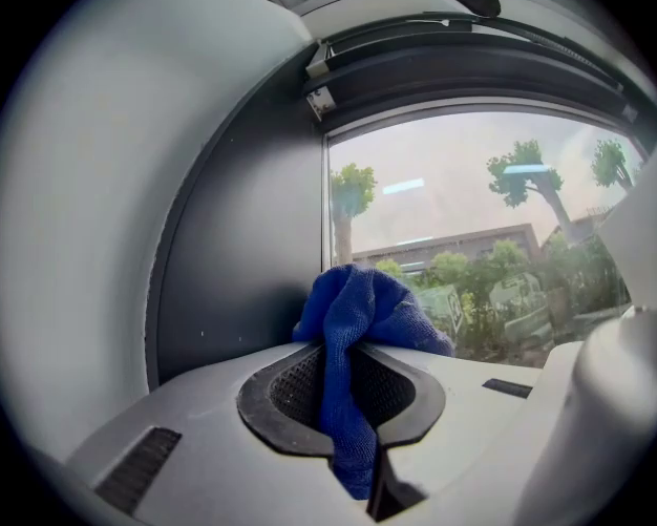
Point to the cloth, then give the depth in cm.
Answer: [357, 329], 9 cm
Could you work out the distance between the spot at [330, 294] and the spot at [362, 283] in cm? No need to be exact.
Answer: 2 cm
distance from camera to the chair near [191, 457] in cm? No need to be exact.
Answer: not in this picture
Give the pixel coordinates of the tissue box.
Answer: no tissue box in view
